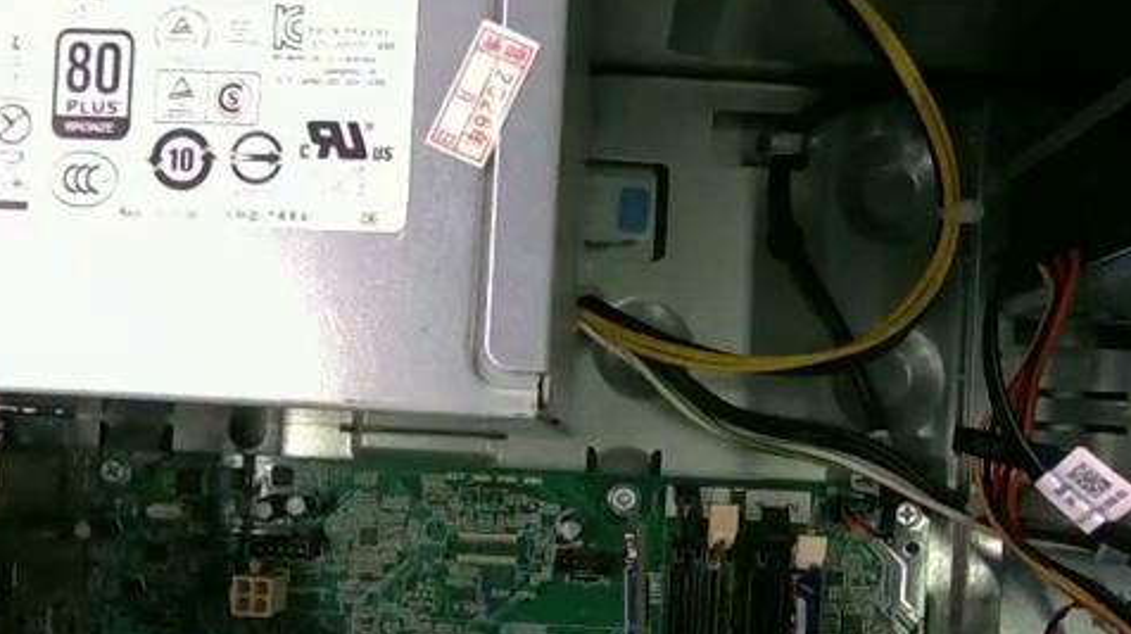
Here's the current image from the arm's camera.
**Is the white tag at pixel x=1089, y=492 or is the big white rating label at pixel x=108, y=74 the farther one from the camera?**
the white tag

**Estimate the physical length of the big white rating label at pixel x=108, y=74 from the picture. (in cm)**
1.2cm

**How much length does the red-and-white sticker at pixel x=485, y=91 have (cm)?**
1.5cm

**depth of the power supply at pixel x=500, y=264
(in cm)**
10.1cm

